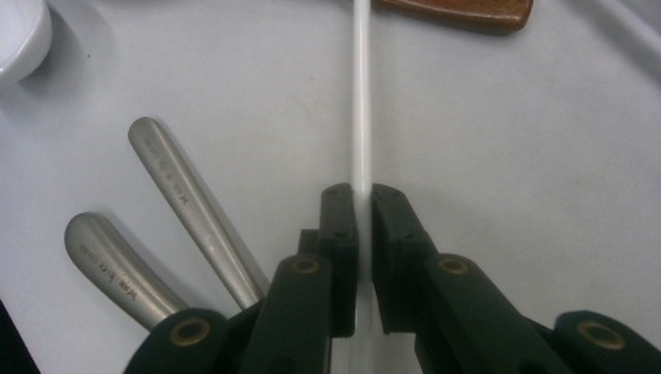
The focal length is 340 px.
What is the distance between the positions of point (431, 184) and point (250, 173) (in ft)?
0.203

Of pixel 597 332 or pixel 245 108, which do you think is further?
pixel 245 108

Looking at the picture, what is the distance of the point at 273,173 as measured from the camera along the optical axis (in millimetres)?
118

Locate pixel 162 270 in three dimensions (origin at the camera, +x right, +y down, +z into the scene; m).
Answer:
(-0.060, 0.030, 0.121)

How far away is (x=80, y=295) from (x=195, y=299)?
4.6 centimetres

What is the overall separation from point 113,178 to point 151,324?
0.183ft

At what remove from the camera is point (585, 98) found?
0.348 ft

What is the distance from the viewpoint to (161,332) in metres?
0.051

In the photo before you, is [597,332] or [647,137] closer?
[597,332]

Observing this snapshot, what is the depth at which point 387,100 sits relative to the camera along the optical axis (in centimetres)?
11.5

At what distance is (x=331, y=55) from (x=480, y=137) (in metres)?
0.058

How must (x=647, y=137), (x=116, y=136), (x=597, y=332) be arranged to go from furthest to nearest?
(x=116, y=136) → (x=647, y=137) → (x=597, y=332)

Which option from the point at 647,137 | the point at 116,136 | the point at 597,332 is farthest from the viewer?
the point at 116,136

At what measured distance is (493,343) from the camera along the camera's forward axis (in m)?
0.046

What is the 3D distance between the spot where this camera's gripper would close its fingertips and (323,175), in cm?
1.6

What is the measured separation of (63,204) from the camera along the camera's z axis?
129 millimetres

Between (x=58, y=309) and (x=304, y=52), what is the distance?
0.132m

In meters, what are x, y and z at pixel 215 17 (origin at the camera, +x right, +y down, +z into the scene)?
(-0.043, -0.063, 0.126)

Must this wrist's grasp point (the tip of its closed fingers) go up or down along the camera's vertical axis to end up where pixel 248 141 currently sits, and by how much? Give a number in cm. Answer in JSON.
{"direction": "up", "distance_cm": 2.3}

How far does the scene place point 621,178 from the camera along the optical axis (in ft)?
0.338

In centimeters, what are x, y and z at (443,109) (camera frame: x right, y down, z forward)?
(3.8, -2.6, 11.2)

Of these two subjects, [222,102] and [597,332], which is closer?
[597,332]

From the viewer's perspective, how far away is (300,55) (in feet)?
0.395

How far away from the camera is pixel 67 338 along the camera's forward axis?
0.407 ft

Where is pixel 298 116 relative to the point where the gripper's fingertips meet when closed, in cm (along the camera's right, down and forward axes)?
(-2.0, -3.1, 0.6)

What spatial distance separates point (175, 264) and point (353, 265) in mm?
81

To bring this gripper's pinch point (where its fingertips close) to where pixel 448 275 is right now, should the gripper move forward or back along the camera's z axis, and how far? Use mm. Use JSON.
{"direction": "back", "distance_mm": 52}
